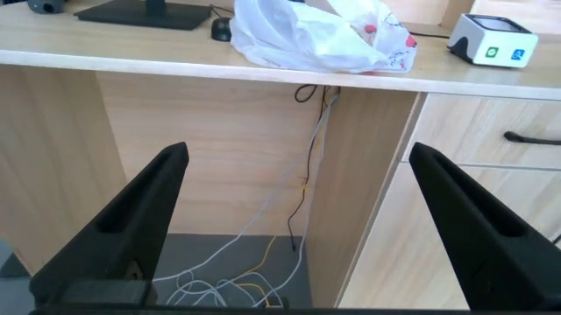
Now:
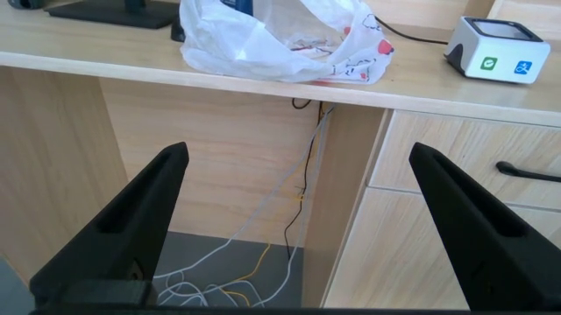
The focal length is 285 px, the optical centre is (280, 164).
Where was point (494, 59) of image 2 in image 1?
[496, 49]
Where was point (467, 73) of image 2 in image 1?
[475, 61]
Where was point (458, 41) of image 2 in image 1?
[461, 35]
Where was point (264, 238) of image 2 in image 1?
[269, 231]
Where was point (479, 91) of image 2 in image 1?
[489, 75]
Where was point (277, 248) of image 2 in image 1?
[282, 239]
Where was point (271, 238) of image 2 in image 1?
[276, 230]
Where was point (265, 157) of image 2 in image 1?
[269, 151]
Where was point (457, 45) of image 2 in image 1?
[461, 38]
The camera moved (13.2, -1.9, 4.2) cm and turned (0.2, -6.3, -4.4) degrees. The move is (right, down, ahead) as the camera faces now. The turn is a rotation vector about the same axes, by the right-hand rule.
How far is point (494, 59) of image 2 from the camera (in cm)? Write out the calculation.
Match in image 1: (496, 49)
Lens distortion: small
Without the rotation = (496, 49) rotated by (-0.2, 6.3, 4.4) degrees = (559, 59)
Disparity in x = 559 − 494 = 65 px
Pixels from centre = 559 − 280 = 279 px
Depth = (focal length × move right − pixels from centre × move ahead) / disparity = (285 × 13.2 − 279 × 4.2) / 65 = (3762 − 1171.8) / 65 = 2590.2 / 65 = 39.8 cm
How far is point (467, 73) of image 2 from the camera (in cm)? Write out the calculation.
Match in image 1: (475, 61)
Lens distortion: small
Without the rotation = (475, 61) rotated by (-0.2, 6.3, 4.4) degrees = (533, 71)
Disparity in x = 533 − 467 = 66 px
Pixels from centre = 533 − 280 = 253 px
Depth = (focal length × move right − pixels from centre × move ahead) / disparity = (285 × 13.2 − 253 × 4.2) / 66 = (3762 − 1062.6) / 66 = 2699.4 / 66 = 40.9 cm
